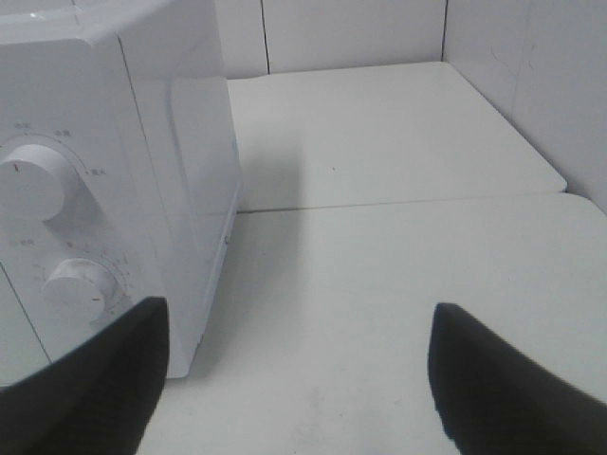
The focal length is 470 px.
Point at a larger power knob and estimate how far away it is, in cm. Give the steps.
Pixel: (39, 180)
Opposite edges: (39, 145), (39, 220)
Span in the image = 220 − 145 = 75 px
Actual span ≈ 3.9 cm
Distance = focal length × actual span ÷ span in the image = 470 × 3.9 ÷ 75 = 24.4 cm
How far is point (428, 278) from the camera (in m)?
0.427
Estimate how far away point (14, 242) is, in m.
0.277
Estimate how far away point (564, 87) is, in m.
0.546
